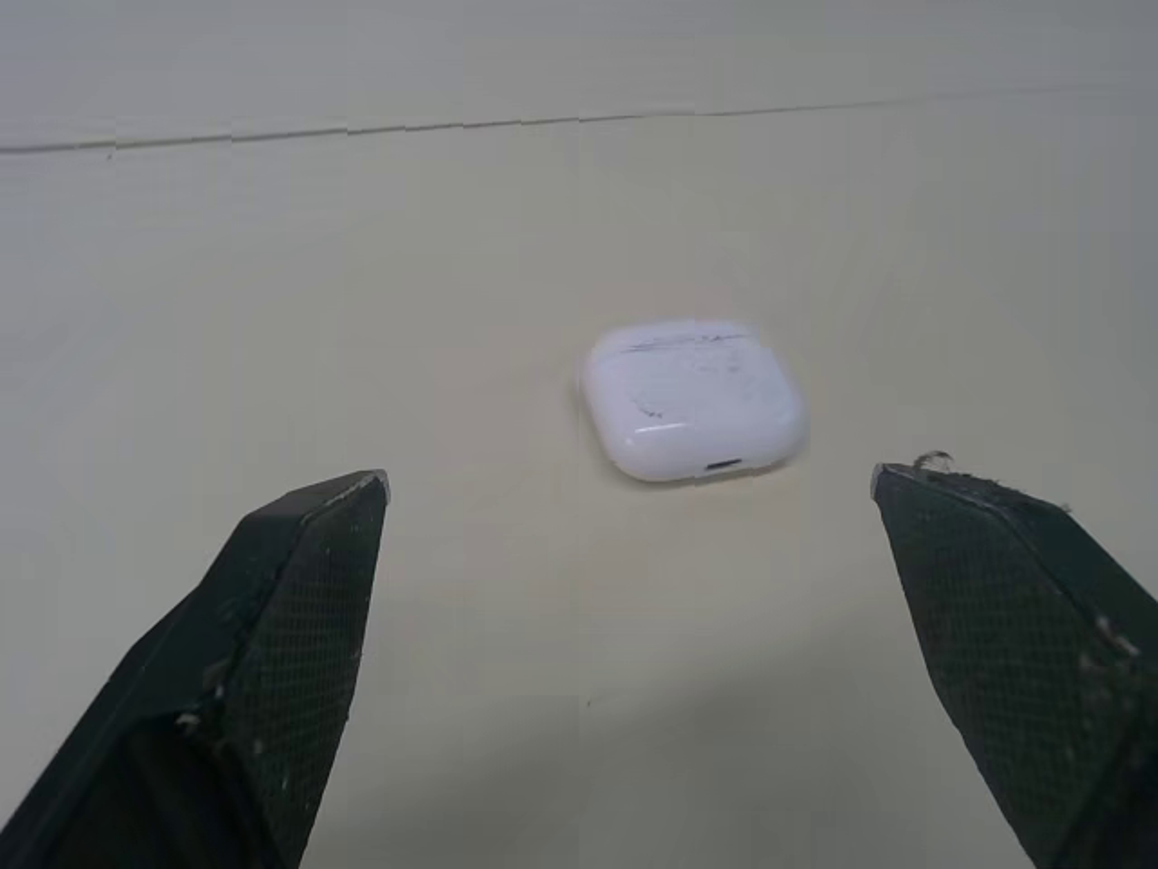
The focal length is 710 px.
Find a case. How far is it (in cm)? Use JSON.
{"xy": [695, 402], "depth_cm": 15.8}
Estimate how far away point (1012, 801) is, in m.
0.070
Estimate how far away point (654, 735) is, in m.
0.114
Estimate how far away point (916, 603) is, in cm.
9.1
